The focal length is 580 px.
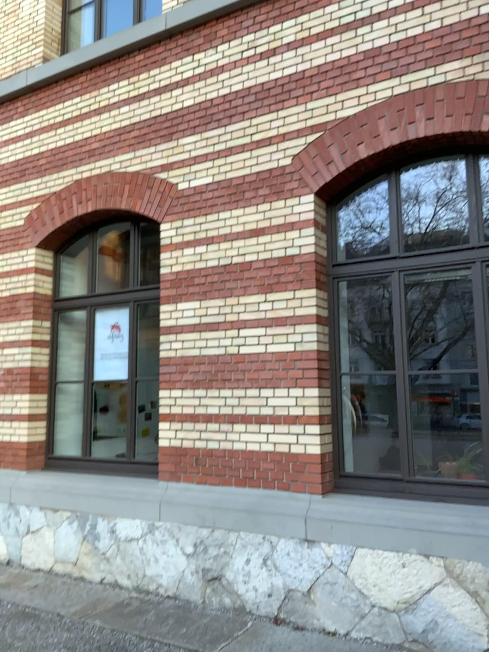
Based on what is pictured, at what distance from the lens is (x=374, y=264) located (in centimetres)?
452

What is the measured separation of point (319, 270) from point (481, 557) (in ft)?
7.45

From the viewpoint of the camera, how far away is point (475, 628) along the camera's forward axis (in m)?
3.66

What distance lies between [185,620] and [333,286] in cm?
270

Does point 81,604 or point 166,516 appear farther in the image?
point 166,516

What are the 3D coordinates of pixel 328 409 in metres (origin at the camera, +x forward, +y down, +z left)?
(4.47, 0.64, -0.64)

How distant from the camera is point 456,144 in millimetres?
4252

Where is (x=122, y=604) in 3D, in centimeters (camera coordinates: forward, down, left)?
(447, 210, 92)

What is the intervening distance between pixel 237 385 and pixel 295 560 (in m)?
1.40

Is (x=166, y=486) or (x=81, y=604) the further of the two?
(x=166, y=486)

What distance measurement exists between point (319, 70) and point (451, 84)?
44.3 inches

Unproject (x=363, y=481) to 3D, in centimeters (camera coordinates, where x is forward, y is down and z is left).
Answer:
(445, 118, -90)

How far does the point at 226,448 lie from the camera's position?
15.8ft

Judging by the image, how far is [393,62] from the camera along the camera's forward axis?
443cm

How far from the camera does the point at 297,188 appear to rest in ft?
15.5

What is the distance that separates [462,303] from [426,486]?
135 centimetres

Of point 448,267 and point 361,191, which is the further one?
point 361,191

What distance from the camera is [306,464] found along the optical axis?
4.46 m

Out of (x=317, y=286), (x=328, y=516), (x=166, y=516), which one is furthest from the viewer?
(x=166, y=516)

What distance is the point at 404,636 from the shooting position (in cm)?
387

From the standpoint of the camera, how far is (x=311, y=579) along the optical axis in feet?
13.9

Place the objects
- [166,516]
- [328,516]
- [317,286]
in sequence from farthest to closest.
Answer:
1. [166,516]
2. [317,286]
3. [328,516]

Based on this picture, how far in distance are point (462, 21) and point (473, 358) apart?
7.98 feet
